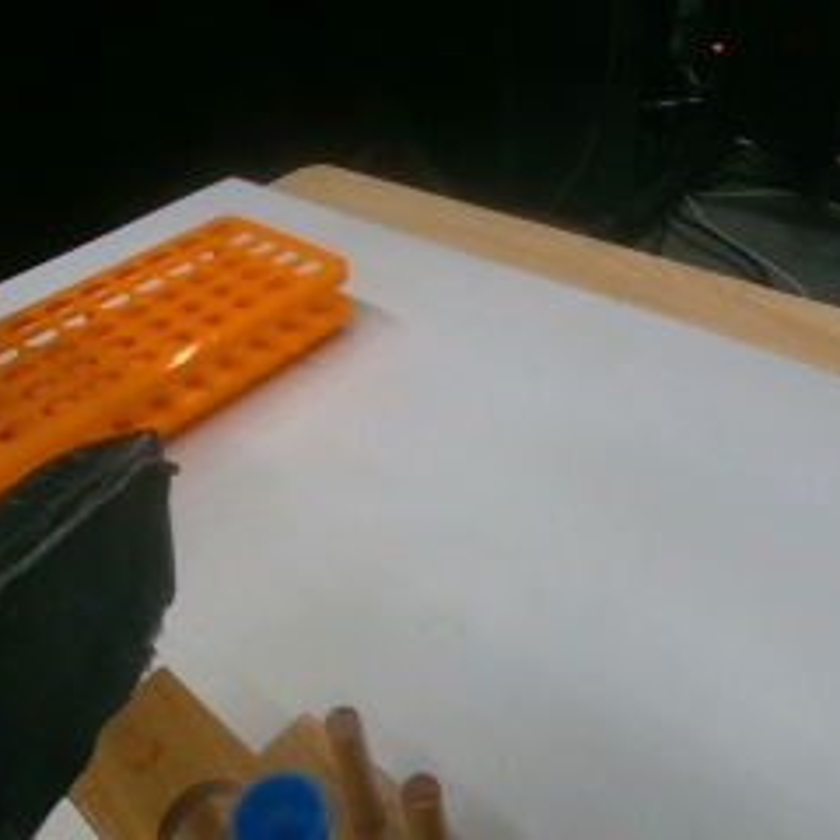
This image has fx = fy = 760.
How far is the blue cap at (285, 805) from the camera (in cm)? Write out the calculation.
Real size ≈ 1.5 cm
Edges: (236, 805), (323, 805)
Size in pixels = 323 − 236 = 87 px
Depth = focal length × real size / size in pixels = 760 × 1.5 / 87 = 13.1 cm
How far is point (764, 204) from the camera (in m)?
1.92
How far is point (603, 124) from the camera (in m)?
1.57
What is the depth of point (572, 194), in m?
1.67
